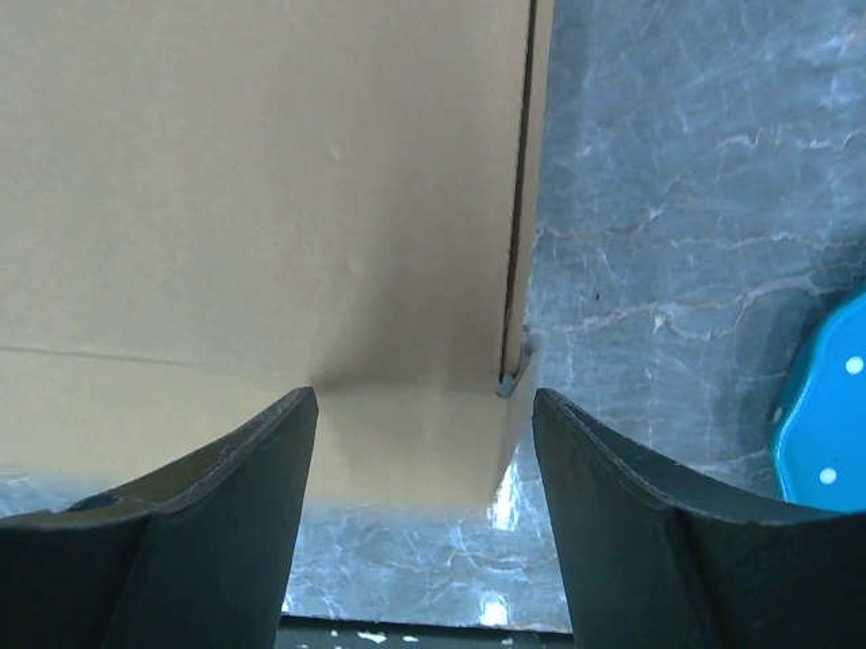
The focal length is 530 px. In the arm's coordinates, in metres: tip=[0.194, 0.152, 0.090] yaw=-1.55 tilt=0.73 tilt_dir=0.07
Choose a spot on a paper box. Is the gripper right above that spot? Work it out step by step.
Paper box: at (265, 196)
Where the gripper would land: (425, 390)
Gap right in the image ≈ -0.047 m
Gap up in the image ≈ 0.058 m
Image right, in the arm's axes = (cos(yaw), sin(yaw)) = (cos(-1.55), sin(-1.55)) = (0.021, -1.000)
Image up, in the arm's axes = (-sin(yaw), cos(yaw)) = (1.000, 0.021)
Move = gap right × image right + gap up × image up = -0.047 × (0.021, -1.000) + 0.058 × (1.000, 0.021) = (0.057, 0.048) m
Goal = tip + move = (0.194, 0.152) + (0.057, 0.048) = (0.251, 0.200) m
Distance to move = √(0.057² + 0.048²) = 0.075 m
Lined up (within 0.02 m)? 0.075 ≥ 0.02, so no
